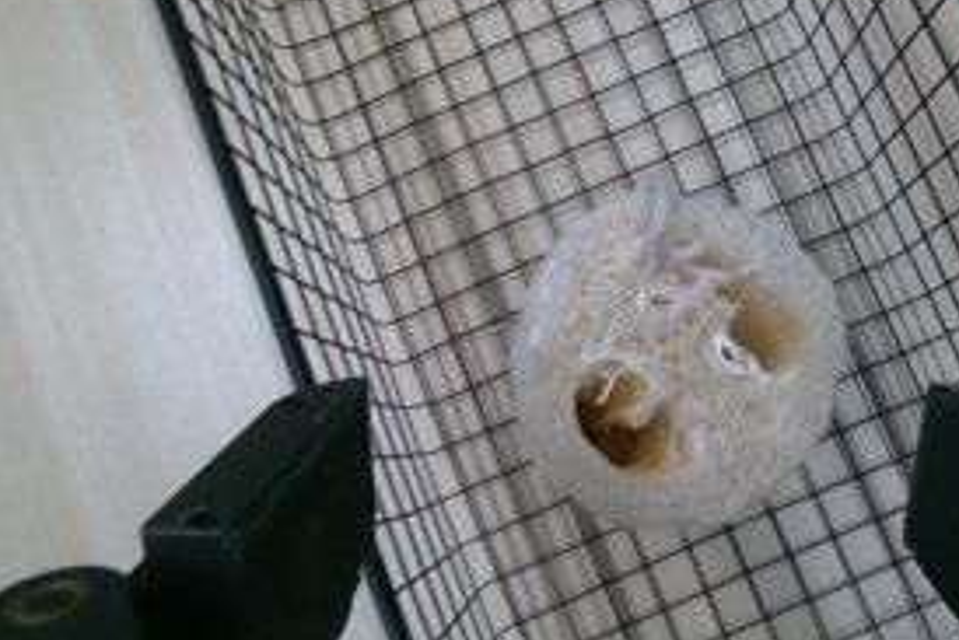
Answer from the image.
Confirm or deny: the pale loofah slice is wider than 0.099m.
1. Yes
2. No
2. No

